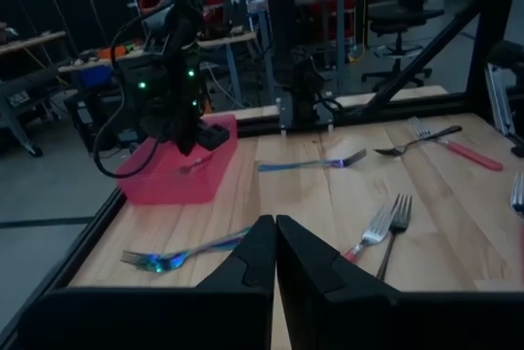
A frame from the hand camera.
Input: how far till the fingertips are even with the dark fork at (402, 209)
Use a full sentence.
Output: The fingertips would come level with the dark fork at (402, 209) after a forward move of 317 mm.
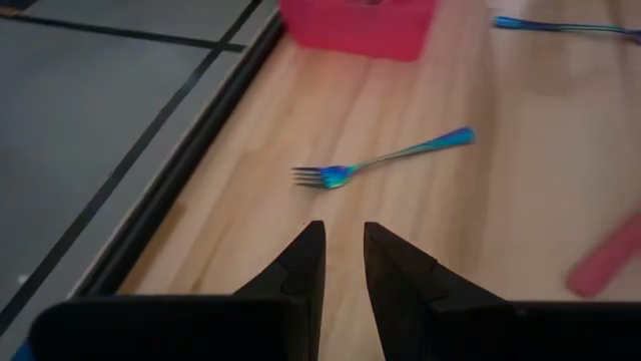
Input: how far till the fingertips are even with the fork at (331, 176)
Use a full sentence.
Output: The fingertips would come level with the fork at (331, 176) after a forward move of 187 mm.
